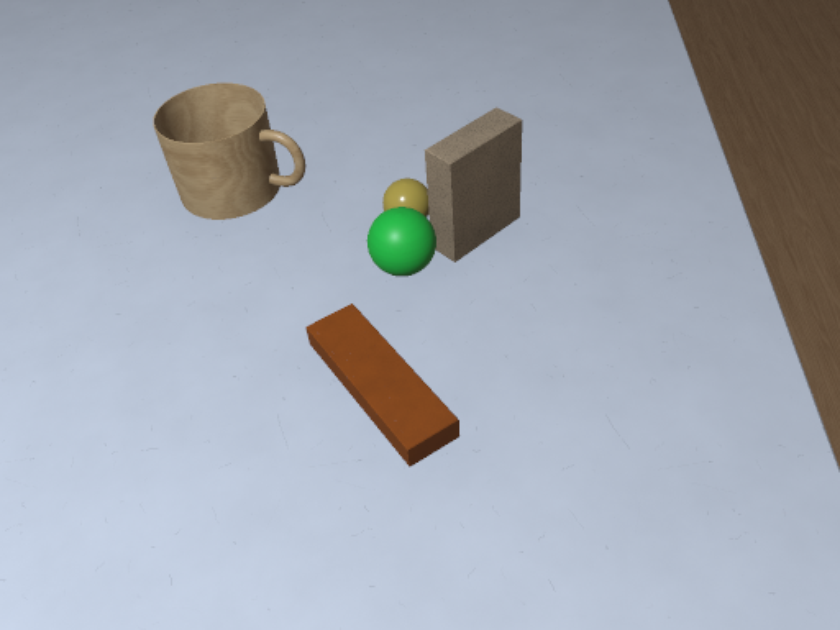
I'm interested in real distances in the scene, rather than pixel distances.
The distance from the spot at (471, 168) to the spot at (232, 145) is 21.3 cm.
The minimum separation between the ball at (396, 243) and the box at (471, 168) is 0.4 cm.
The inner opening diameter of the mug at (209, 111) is 9.7 cm.
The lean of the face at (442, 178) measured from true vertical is 0°.
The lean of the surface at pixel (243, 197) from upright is 2°.
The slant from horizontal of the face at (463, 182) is 90°.
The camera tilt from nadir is 44°.
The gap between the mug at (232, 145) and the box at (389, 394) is 16.2 cm.
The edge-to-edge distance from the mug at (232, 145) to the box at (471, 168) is 13.1 cm.
